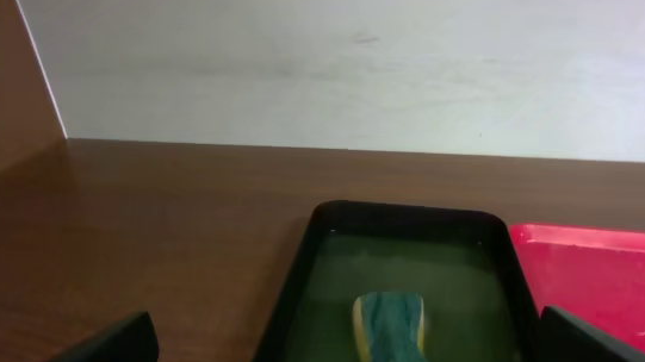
How far do I shift left or right to line up with the red tray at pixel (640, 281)?
A. 0.271 m left
B. 0.271 m right
B

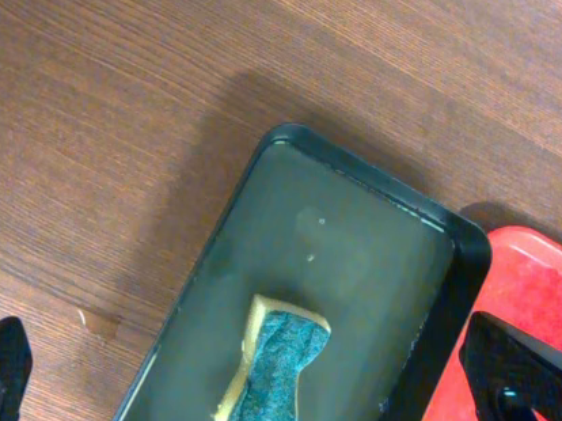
How far do I shift left or right to line up with the red tray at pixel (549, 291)?
A. 0.247 m left
B. 0.247 m right
B

